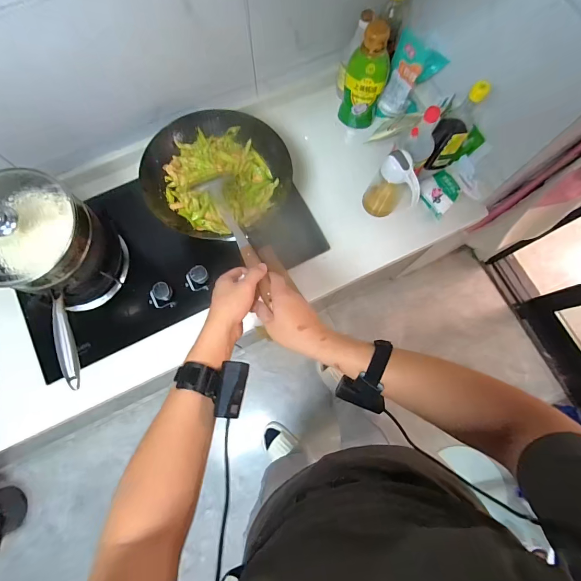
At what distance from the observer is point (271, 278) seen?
54.9 cm

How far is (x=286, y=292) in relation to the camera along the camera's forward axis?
527 millimetres

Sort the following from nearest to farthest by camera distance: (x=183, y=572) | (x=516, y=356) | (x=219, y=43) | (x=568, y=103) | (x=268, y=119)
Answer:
(x=568, y=103), (x=219, y=43), (x=268, y=119), (x=183, y=572), (x=516, y=356)

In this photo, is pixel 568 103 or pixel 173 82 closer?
pixel 568 103

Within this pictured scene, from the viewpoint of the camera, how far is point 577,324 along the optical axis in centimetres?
224.6

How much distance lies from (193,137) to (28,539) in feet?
6.606

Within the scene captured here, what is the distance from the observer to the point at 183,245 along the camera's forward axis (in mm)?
1012

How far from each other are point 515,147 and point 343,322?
1114mm

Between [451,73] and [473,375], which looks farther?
[451,73]

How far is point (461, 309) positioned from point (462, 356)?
0.267m

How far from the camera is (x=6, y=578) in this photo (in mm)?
1583

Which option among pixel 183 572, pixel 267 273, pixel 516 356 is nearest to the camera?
pixel 267 273

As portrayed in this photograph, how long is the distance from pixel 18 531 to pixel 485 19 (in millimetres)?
2555

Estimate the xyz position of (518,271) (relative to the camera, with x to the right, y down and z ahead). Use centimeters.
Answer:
(124.7, -10.5, 183.7)

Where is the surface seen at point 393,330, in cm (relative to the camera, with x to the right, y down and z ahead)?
(54.1, 21.2, 175.7)

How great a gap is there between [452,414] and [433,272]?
1605 mm

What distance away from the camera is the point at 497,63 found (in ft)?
2.408

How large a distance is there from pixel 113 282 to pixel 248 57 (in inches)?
25.46

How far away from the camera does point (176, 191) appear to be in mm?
793

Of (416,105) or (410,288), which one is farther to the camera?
(410,288)

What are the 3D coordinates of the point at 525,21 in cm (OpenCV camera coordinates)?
(45.7, -52.4, 65.2)

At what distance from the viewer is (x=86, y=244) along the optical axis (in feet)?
2.269

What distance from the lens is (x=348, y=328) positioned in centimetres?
174.0
